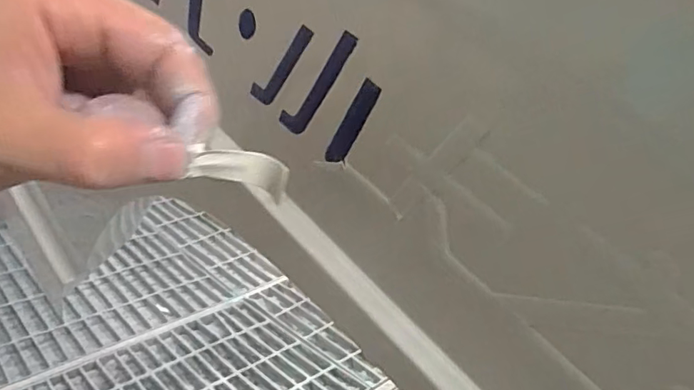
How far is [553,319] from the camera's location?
7.63 inches

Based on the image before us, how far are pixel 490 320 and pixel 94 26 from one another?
0.565ft

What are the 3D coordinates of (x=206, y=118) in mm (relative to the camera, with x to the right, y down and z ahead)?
(-43, -23, 166)

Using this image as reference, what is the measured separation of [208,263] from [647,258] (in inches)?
69.87

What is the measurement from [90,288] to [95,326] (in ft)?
0.637

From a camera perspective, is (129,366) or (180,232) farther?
(180,232)

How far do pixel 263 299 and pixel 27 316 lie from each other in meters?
0.655

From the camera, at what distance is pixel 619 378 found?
18.2 centimetres

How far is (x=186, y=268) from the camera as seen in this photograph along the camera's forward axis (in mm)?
1808

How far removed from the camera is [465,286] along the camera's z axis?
216mm

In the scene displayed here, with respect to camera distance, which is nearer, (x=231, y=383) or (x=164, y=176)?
(x=164, y=176)

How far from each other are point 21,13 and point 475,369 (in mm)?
201

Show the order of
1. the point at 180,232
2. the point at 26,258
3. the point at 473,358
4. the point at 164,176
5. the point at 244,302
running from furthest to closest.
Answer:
the point at 180,232 → the point at 26,258 → the point at 244,302 → the point at 473,358 → the point at 164,176

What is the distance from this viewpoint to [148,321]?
154.8 centimetres

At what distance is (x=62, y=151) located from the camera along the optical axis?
0.465 feet

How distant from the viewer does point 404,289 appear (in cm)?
23.8

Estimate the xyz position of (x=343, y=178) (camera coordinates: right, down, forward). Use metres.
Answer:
(-0.002, -0.008, 0.244)

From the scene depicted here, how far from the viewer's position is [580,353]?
0.625 ft

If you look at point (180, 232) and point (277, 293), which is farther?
point (180, 232)

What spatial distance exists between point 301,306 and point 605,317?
4.774ft

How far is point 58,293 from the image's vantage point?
5.283 feet

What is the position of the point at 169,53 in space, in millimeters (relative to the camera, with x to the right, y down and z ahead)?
(-55, -44, 167)

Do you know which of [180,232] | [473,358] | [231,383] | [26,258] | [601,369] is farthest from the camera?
[180,232]
